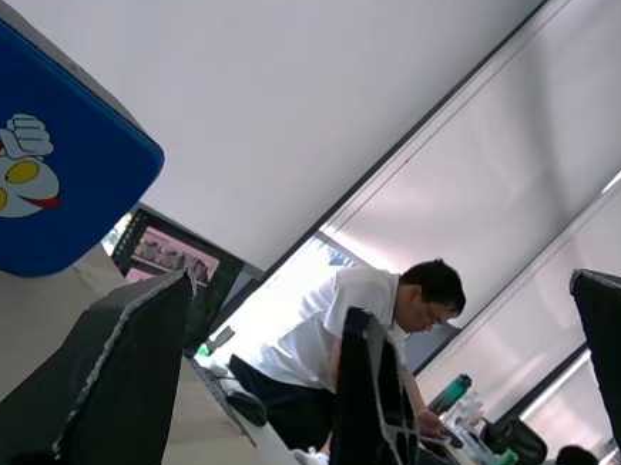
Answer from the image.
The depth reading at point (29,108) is 473 millimeters.
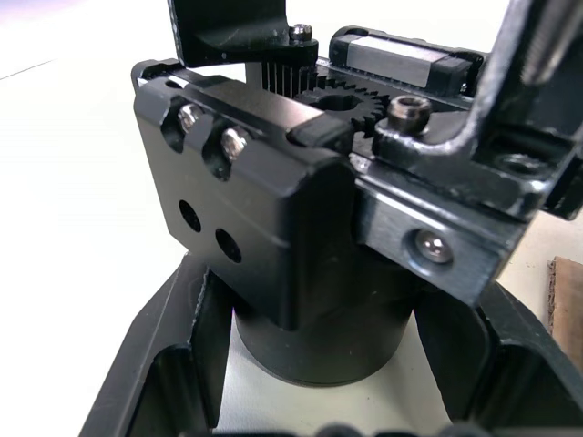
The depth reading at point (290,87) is 76 millimeters.
